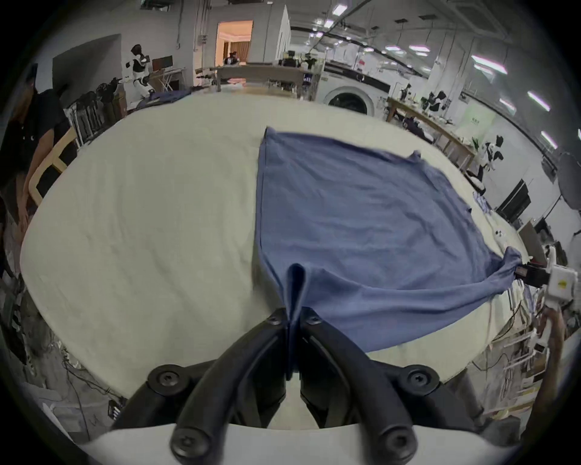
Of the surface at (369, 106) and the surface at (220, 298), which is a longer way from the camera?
Between the surface at (369, 106) and the surface at (220, 298), the object deeper in the scene is the surface at (369, 106).
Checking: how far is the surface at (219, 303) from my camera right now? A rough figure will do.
The camera depth at the surface at (219, 303) is 15 cm.
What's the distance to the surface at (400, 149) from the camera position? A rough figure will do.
The estimated depth of the surface at (400, 149) from the camera is 54 cm.
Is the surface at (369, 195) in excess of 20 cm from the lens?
yes
